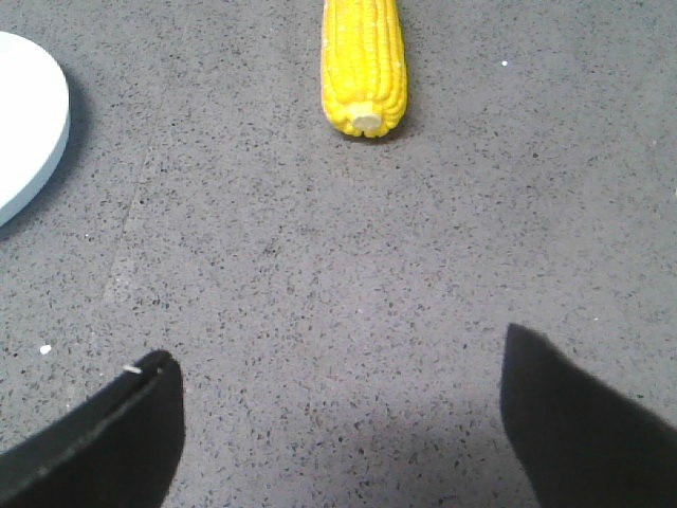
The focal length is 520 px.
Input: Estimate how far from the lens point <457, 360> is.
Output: 252 mm.
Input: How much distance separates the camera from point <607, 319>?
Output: 261 mm.
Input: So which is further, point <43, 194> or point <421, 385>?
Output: Point <43, 194>.
